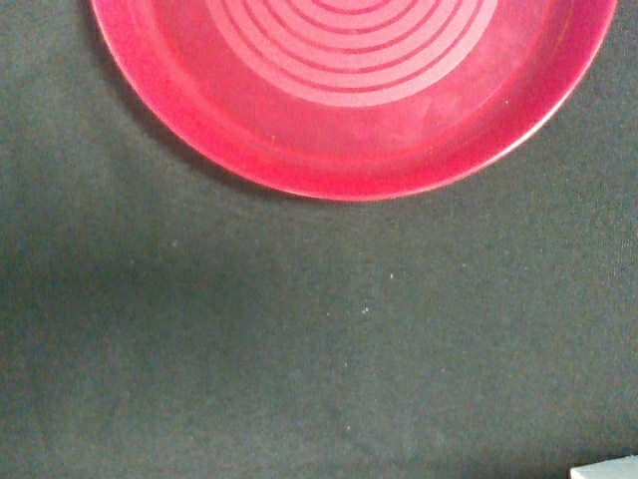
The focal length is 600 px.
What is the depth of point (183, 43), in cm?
22.4
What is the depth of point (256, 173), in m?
0.215
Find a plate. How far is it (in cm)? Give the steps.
Pixel: (349, 110)
Opposite edges: (143, 100), (564, 100)
Size in pixels = 564 − 143 = 421 px
True size ≈ 14.6 cm
Depth = focal length × true size / size in pixels = 600 × 14.6 / 421 = 20.8 cm
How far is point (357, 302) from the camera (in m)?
0.230
